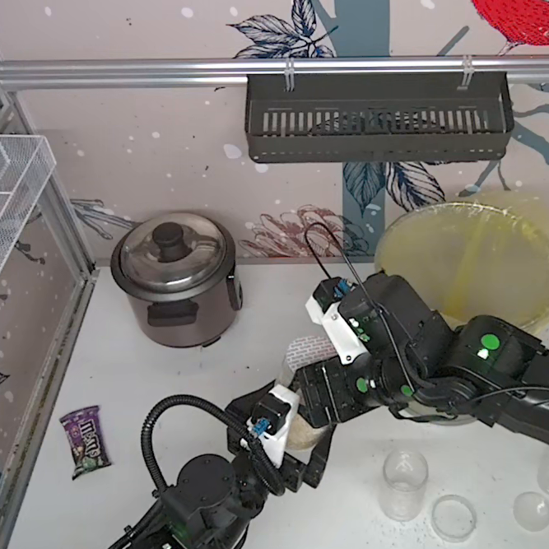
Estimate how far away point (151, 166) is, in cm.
111.1
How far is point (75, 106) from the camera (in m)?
1.03
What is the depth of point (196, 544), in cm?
59.4
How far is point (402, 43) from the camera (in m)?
0.95
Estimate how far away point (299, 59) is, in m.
0.95
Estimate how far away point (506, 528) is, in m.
0.89
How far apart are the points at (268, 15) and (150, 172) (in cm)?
37.2
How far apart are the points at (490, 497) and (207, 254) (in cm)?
59.8
